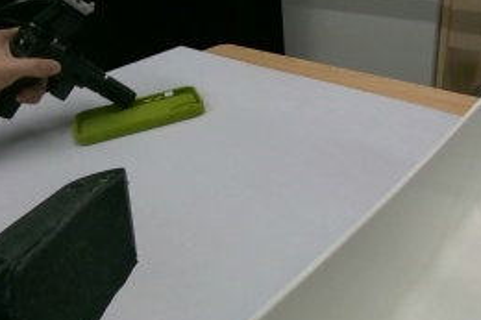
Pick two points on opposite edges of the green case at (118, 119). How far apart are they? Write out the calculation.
True span ≈ 15.1 cm
Endpoints: (73, 131), (200, 99)
Apparent span = √((200 - 73)² + (131 - 99)²) = 131 px
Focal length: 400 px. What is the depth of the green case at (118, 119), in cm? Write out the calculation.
Depth = focal length · true span / apparent span = 400 · 15.1 / 131 = 46.1 cm
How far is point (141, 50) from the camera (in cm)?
119.1
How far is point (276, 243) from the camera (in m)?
0.291
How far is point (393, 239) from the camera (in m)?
0.192
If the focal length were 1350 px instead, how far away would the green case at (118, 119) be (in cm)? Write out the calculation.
Depth = focal length · true span / apparent span = 1350 · 15.1 / 131 = 155.6 cm
